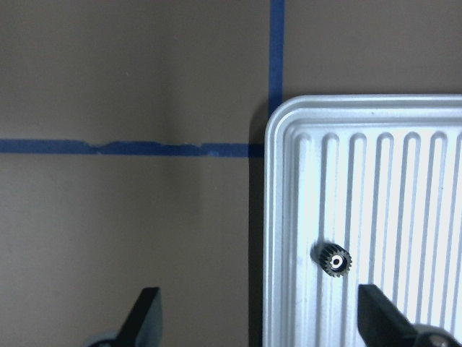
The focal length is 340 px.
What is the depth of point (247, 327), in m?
0.261
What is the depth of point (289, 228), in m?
0.251
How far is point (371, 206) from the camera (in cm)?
25.2
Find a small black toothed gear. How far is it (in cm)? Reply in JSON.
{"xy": [334, 259], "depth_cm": 25.0}
